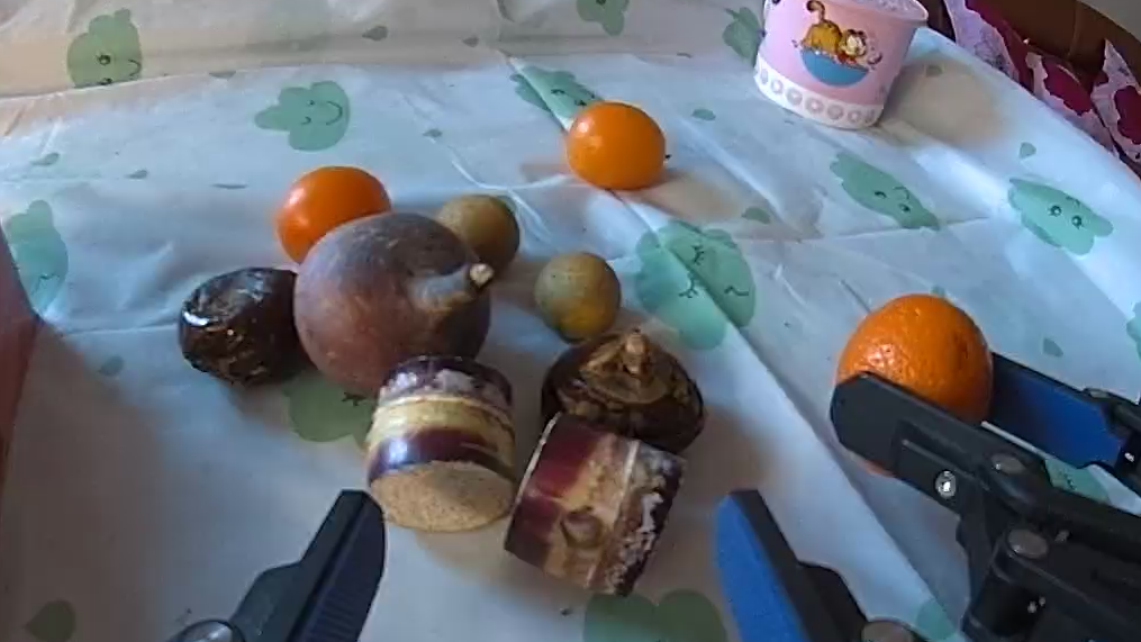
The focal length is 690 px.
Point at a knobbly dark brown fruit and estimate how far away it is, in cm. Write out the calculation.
Pixel: (624, 390)
Edge pixels: (552, 366), (703, 402)
Span in the image = √((703 − 552)² + (402 − 366)²) = 155 px
Physical span ≈ 4.0 cm
Distance from the camera = focal length × physical span / span in the image = 690 × 4.0 / 155 = 17.8 cm
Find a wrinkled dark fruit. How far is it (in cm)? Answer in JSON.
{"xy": [238, 326], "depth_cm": 15.9}
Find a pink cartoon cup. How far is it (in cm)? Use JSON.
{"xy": [840, 42], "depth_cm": 33.5}
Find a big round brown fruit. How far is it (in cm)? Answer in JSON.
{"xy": [390, 304], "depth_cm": 15.0}
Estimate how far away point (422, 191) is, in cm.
24.9
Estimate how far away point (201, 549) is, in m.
0.136
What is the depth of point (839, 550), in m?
0.158
